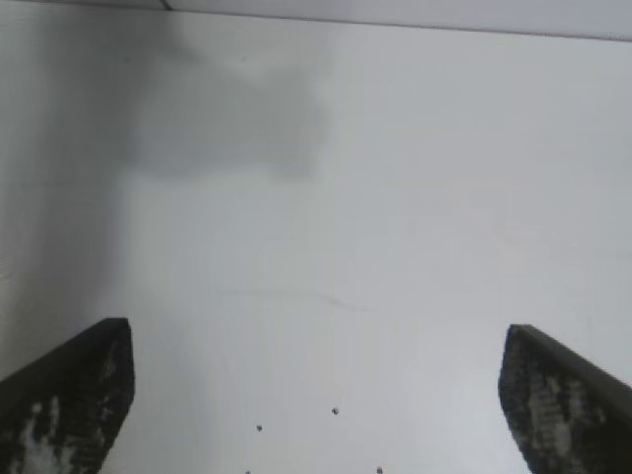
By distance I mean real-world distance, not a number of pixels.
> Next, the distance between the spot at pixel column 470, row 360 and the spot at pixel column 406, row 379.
4.5 centimetres
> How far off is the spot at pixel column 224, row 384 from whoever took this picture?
35.4 centimetres
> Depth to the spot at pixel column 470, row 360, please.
34.7 centimetres
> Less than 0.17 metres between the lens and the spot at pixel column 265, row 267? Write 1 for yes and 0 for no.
0
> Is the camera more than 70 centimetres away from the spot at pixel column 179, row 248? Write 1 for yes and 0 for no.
0
